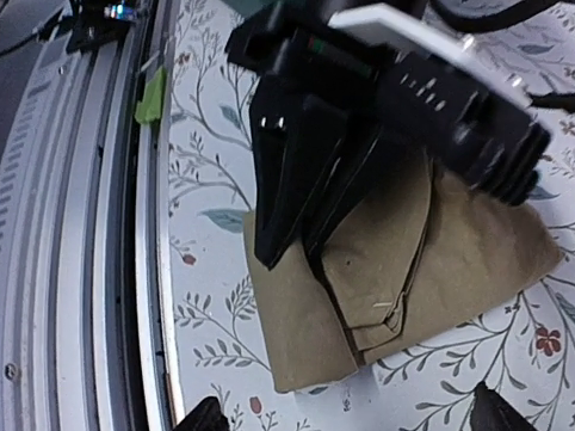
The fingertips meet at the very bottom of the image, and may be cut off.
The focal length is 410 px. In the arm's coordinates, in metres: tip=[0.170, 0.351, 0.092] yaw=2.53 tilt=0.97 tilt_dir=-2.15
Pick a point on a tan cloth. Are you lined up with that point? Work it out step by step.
Tan cloth: at (428, 254)
Going straight down, the gripper lands at: (359, 419)
Gap right in the picture ≈ 0.036 m
Gap up in the picture ≈ 0.077 m
Picture right, in the arm's axes = (cos(yaw), sin(yaw)) = (cos(2.53), sin(2.53)) = (-0.819, 0.574)
Picture up, in the arm's axes = (-sin(yaw), cos(yaw)) = (-0.574, -0.819)
Move = gap right * picture right + gap up * picture up = 0.036 * (-0.819, 0.574) + 0.077 * (-0.574, -0.819) = (-0.074, -0.042) m
Target = tip + move = (0.170, 0.351) + (-0.074, -0.042) = (0.096, 0.309) m
Distance to move = sqrt((-0.074)^2 + (-0.042)^2) = 0.085 m
Lined up (within 0.02 m)? 0.085 >= 0.02, so no
